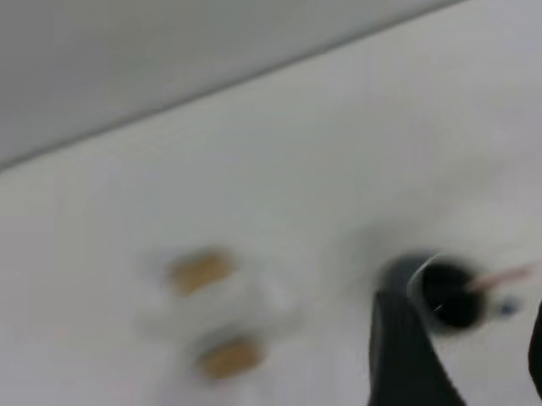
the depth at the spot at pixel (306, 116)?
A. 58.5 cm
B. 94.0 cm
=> A
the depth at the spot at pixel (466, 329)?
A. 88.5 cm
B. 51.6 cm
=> B
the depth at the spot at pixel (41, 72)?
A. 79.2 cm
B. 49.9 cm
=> B
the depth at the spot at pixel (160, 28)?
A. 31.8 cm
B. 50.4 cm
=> B
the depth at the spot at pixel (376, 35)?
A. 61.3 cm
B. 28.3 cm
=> A
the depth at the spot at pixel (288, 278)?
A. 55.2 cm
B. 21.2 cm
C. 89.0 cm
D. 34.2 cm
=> A
